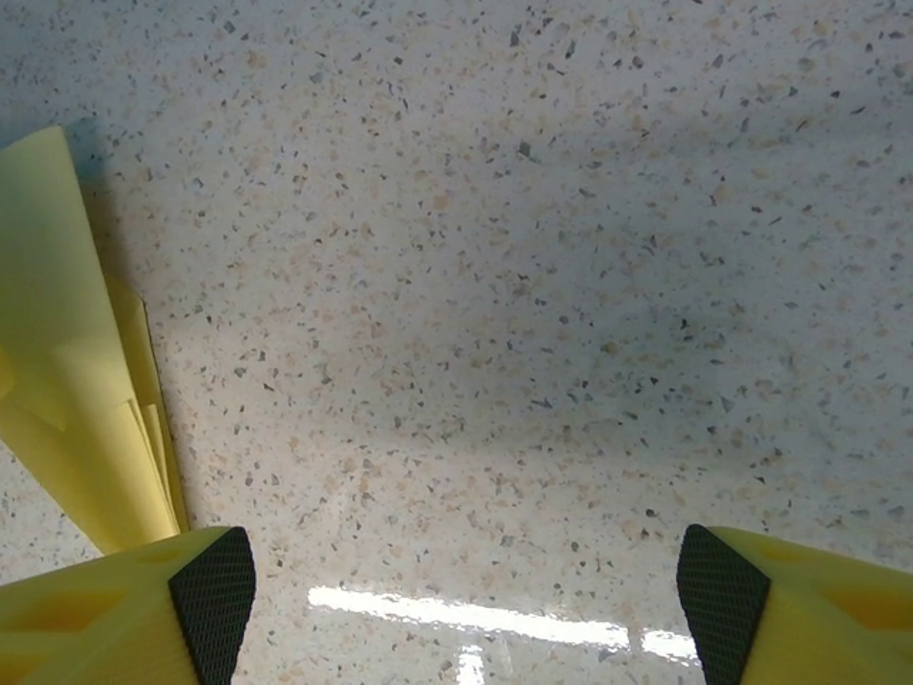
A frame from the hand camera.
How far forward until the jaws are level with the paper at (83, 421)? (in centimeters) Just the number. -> 9.2
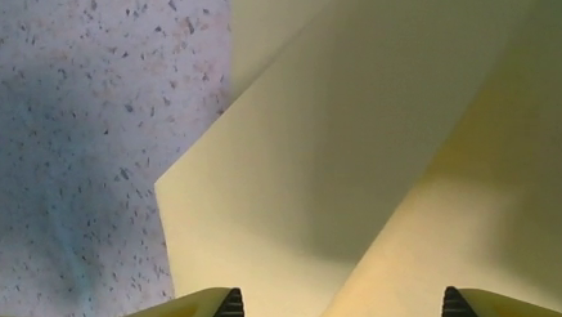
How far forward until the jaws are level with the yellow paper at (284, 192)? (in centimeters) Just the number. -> 2.2
